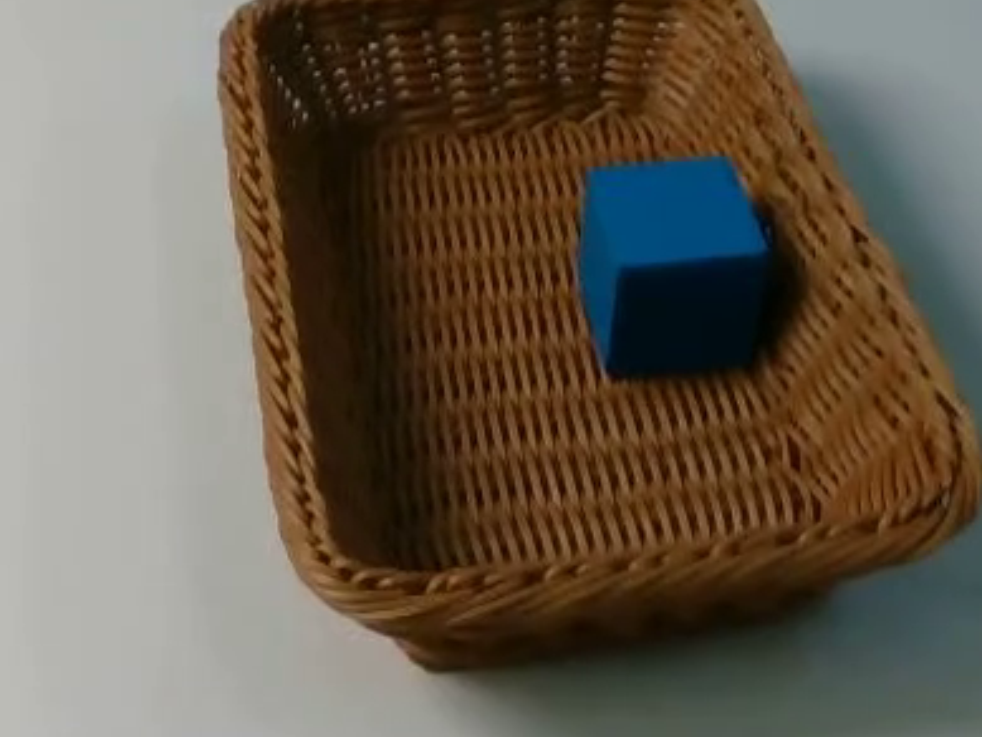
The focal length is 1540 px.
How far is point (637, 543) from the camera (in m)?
0.490
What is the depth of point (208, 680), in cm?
47.0
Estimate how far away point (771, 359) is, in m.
0.525
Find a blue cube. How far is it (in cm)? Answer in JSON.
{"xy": [675, 263], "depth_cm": 49.1}
